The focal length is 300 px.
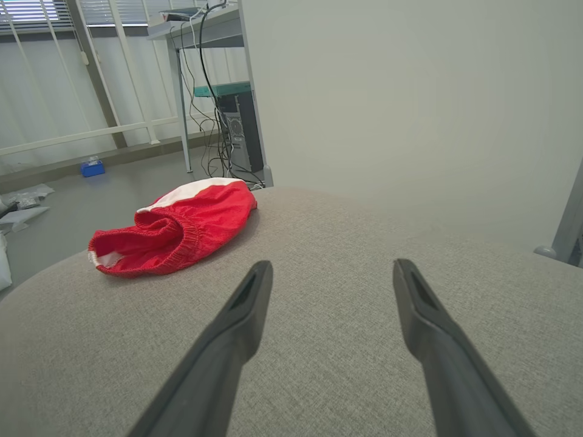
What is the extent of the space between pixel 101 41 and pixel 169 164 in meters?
0.789

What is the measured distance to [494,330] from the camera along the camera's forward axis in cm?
20.2

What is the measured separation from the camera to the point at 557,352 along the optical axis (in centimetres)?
17.7

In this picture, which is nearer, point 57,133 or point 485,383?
point 485,383

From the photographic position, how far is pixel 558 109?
440 millimetres

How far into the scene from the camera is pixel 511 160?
20.34 inches

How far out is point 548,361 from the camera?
0.172 meters

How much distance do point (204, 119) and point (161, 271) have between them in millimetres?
2045

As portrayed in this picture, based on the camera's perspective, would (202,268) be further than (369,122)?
No

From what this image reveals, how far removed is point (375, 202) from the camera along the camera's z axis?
0.813 meters

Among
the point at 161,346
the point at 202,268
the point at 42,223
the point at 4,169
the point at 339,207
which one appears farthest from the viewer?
the point at 4,169

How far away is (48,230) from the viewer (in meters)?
1.387

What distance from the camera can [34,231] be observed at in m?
1.391

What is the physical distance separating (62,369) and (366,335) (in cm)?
24.8

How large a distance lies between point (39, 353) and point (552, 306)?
1.458ft

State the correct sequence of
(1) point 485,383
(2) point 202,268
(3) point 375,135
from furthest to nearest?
(3) point 375,135 > (2) point 202,268 > (1) point 485,383

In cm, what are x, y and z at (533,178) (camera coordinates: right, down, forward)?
(43.6, -7.4, 49.5)

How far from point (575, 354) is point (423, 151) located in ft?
1.795

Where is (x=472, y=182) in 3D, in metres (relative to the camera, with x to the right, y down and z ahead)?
(0.373, -0.077, 0.586)

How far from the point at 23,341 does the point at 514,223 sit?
74.2 centimetres

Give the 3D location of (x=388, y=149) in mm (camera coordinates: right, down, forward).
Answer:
(239, -171, 728)

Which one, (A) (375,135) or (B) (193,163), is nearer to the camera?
(A) (375,135)

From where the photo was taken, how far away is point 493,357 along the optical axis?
0.181m
